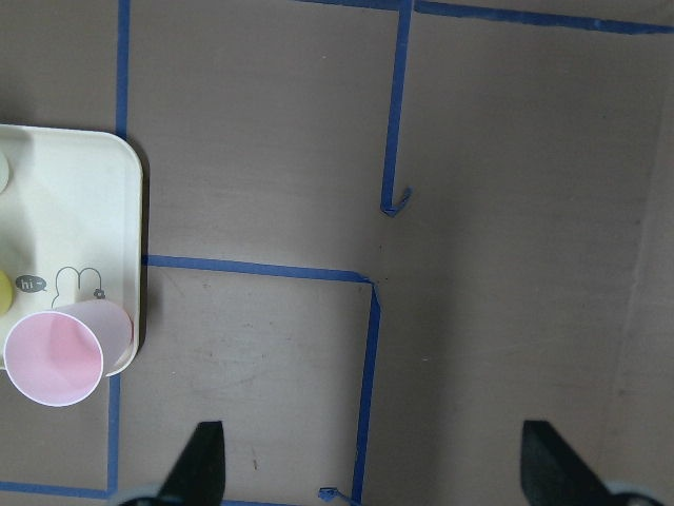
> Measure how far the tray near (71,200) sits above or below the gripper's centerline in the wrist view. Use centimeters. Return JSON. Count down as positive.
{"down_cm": -7.4}
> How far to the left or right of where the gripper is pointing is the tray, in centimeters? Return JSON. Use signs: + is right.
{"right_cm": -25.6}
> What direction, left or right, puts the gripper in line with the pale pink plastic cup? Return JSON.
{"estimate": "left"}
